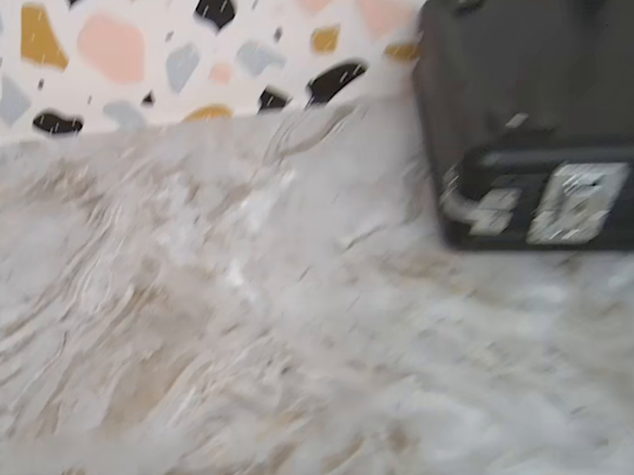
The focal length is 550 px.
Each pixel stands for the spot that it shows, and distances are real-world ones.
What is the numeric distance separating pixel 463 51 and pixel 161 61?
22.4 centimetres

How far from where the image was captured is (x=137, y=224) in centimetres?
36.8

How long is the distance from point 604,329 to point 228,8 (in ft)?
1.03

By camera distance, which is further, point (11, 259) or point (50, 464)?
point (11, 259)

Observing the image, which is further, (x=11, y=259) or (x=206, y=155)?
(x=206, y=155)

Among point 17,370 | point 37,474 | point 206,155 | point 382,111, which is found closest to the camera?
point 37,474

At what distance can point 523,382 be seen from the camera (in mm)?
284

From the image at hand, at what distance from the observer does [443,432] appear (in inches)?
10.28

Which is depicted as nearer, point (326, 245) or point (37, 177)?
point (326, 245)

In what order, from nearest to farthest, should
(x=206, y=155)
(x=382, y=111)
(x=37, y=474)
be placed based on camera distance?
(x=37, y=474), (x=206, y=155), (x=382, y=111)

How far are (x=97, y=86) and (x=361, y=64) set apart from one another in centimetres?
21.8

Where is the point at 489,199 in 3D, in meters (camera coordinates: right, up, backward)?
(0.078, 0.015, -0.316)

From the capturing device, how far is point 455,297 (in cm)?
32.1

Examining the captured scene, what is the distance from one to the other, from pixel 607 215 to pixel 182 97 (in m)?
0.31

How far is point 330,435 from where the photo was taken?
25.6 centimetres

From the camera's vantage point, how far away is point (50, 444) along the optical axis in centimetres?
23.9

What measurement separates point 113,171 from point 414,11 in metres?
0.25

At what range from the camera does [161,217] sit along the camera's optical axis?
1.223ft

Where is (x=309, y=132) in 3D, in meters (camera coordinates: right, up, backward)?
(-0.011, 0.074, -0.450)

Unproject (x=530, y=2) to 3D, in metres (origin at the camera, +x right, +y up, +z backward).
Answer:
(0.125, 0.139, -0.432)

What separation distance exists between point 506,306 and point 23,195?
33.5cm

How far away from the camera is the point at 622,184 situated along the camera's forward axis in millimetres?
308

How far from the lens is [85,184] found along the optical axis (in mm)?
407
